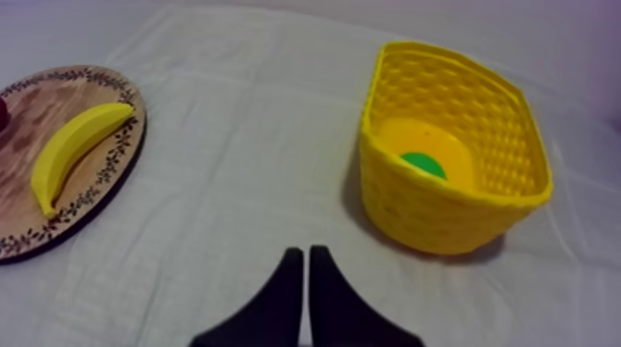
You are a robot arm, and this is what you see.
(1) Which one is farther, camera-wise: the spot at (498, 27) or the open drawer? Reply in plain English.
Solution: I can't spot any open drawer.
(2) how far is the spot at (145, 291) from the spot at (121, 141) in real life
Reply in plain English.
Solution: approx 0.163m
